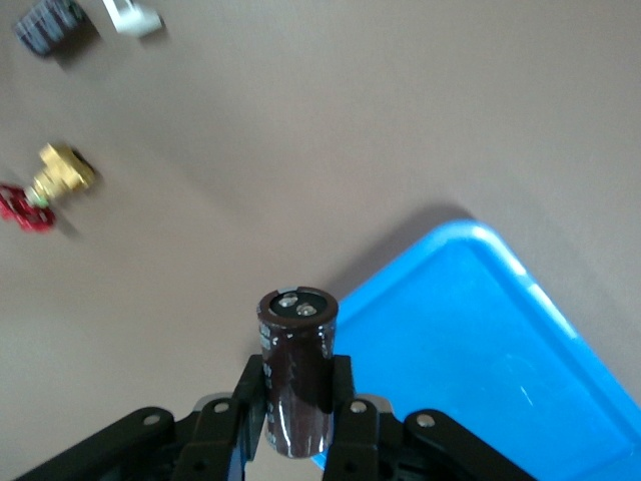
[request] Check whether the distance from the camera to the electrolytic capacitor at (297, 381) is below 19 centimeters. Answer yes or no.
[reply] Yes
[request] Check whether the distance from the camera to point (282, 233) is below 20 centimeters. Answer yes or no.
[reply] No
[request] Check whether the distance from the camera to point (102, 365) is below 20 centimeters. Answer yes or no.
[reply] No
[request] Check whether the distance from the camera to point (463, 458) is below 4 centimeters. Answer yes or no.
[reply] No
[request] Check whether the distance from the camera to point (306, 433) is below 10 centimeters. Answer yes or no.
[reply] No
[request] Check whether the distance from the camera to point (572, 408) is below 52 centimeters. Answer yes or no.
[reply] Yes
